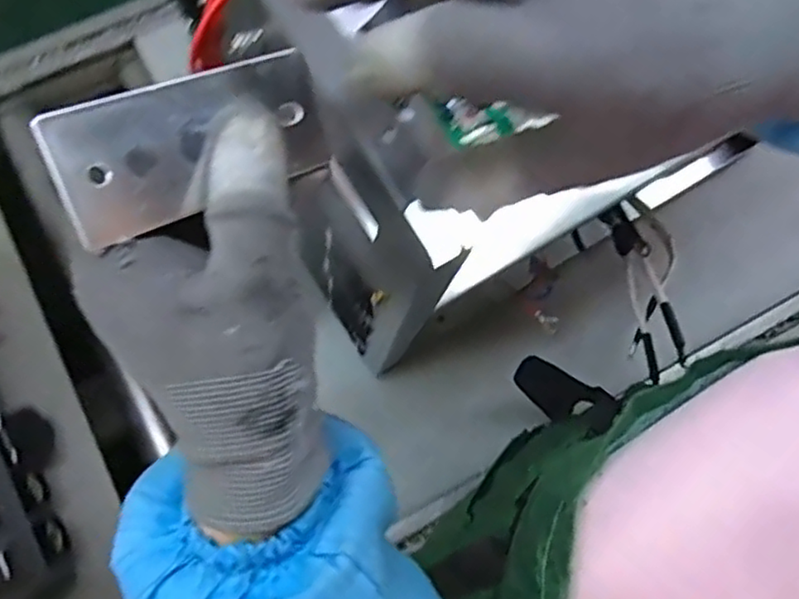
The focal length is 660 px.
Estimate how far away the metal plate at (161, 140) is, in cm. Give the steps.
Edges: (52, 183), (311, 86)
True size ≈ 8.9 cm
Size in the image = √((311 - 52)² + (183 - 86)²) = 277 px
Distance = focal length · true size / size in the image = 660 · 8.9 / 277 = 21.2 cm
